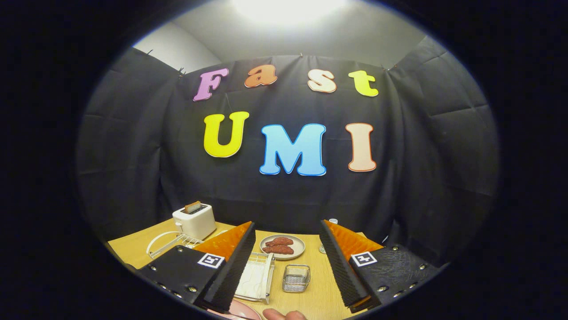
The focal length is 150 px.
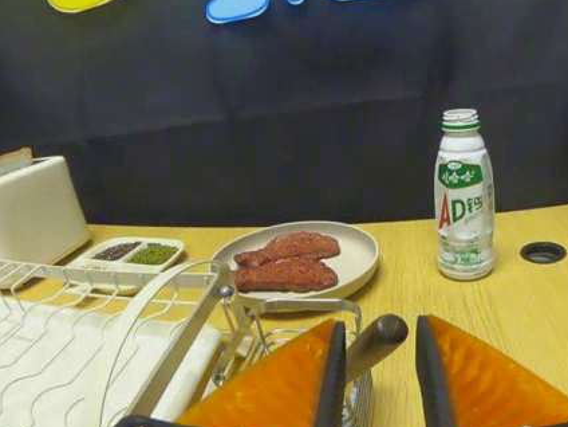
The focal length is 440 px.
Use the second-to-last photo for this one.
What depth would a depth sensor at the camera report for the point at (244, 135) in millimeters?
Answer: That's 734mm.
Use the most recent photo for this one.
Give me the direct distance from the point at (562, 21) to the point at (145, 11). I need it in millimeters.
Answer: That's roughly 651mm.
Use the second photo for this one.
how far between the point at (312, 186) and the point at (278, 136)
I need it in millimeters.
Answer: approx 99mm
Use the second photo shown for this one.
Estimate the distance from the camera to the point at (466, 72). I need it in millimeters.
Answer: Maybe 532mm.
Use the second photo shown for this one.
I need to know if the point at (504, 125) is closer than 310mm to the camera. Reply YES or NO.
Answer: NO
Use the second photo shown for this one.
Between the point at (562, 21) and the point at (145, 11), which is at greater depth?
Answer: I'd go with the point at (145, 11).
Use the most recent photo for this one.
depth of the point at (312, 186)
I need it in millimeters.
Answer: The camera is 658mm from the point at (312, 186).
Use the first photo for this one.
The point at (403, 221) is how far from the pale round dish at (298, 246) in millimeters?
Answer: Estimated: 596mm.
